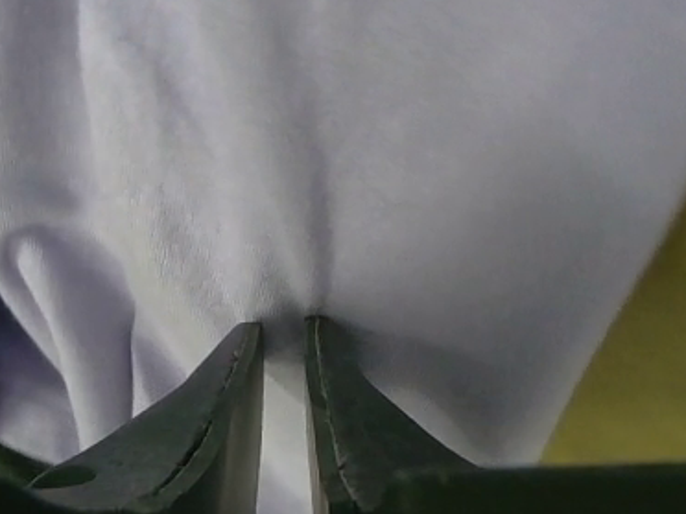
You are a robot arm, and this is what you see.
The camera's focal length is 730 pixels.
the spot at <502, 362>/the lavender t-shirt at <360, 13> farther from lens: the spot at <502, 362>
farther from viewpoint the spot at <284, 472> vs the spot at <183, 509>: the spot at <284, 472>
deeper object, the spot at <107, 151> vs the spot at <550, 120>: the spot at <107, 151>
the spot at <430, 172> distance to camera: 0.121 m
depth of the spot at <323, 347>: 0.124 m
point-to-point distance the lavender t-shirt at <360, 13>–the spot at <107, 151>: 0.072 m
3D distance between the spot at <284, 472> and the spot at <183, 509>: 0.115 m
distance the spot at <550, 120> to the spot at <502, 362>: 0.051 m
